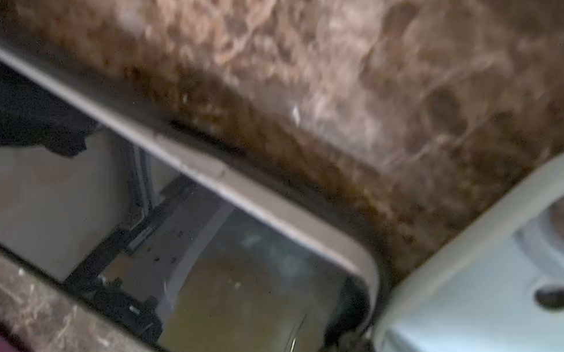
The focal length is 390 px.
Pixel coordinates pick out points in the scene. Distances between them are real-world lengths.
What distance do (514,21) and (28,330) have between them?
197 millimetres

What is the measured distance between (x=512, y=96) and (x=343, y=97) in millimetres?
34

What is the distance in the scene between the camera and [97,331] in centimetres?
15.9

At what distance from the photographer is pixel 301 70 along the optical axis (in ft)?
0.278

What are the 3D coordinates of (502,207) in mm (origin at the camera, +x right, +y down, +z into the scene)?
(44, 6, 72)

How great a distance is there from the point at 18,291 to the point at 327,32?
0.153m

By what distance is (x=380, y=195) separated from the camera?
89 millimetres

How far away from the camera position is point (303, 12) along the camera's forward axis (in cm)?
7.9

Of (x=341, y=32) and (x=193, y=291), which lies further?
(x=193, y=291)

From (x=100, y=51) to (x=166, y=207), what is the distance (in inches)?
1.61

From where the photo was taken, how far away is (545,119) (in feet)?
0.222

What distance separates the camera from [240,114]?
9.6 centimetres

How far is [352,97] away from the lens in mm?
82

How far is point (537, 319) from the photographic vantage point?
83mm

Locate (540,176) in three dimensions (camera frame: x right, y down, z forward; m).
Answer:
(0.049, 0.000, 0.067)

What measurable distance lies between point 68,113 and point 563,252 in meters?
0.119

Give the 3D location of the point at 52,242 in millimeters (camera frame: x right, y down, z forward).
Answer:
(-66, 18, 131)

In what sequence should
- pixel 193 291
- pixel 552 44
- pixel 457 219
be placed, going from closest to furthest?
pixel 552 44
pixel 457 219
pixel 193 291

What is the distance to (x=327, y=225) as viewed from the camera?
8.6cm

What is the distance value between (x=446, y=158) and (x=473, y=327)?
42 mm

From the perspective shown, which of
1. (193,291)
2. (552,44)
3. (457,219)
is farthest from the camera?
(193,291)

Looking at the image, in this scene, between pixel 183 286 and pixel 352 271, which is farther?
pixel 183 286

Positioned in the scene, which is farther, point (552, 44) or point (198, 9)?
point (198, 9)
